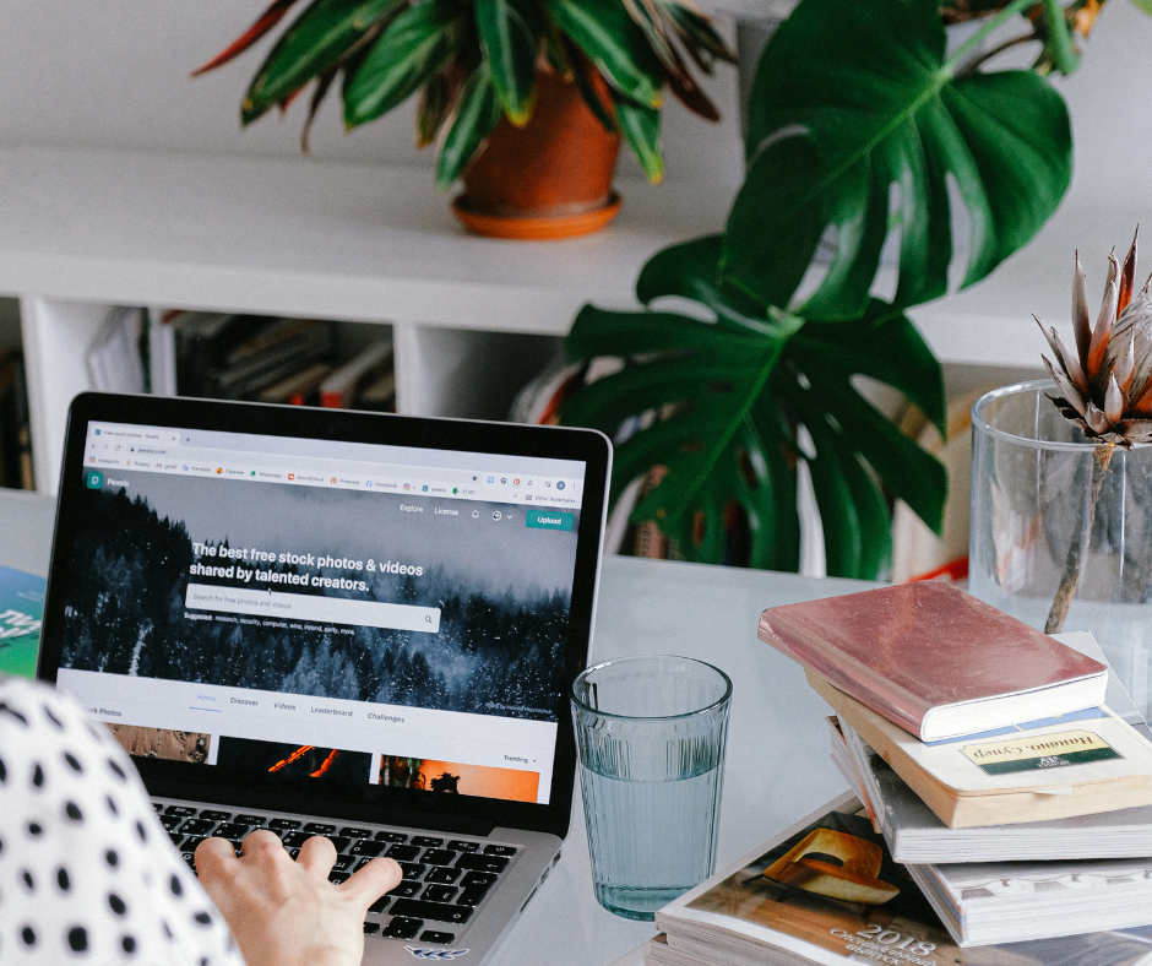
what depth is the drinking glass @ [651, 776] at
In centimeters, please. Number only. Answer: 90.8
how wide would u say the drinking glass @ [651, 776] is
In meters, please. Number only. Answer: 0.068
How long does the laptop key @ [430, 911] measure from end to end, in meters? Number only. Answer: 0.037
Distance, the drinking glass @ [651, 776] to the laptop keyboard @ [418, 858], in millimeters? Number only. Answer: 130
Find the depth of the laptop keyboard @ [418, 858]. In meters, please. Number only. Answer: 0.950
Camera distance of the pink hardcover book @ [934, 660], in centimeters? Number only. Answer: 86.7
